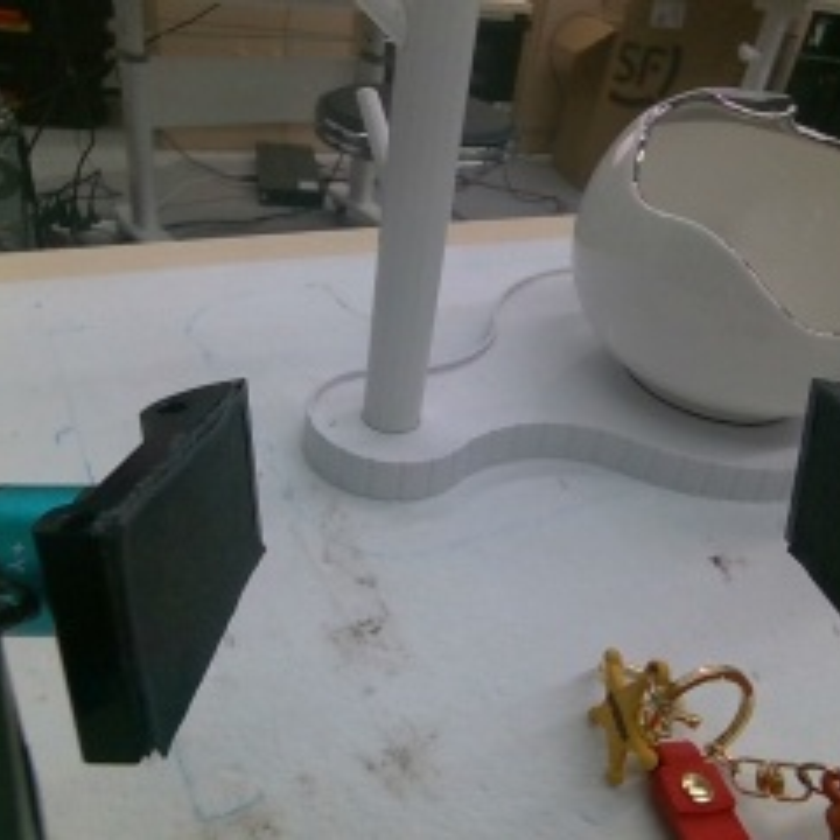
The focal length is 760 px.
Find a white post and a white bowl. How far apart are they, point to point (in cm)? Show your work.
White post: pixel (435, 50), depth: about 19.5 cm
White bowl: pixel (827, 260), depth: about 32.3 cm
Gap in the image plane: about 16.6 cm
Depth gap = 32.3 - 19.5 = 12.8 cm
Total distance = sqrt(gap in the image plane^2 + depth gap^2) = sqrt(16.6^2 + 12.8^2) = 21.0 cm
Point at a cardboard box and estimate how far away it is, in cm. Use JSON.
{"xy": [656, 57], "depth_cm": 242.9}
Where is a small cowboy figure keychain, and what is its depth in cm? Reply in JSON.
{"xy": [687, 806], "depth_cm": 16.8}
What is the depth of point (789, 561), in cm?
25.5
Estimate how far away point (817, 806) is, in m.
0.183
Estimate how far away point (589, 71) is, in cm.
253.6
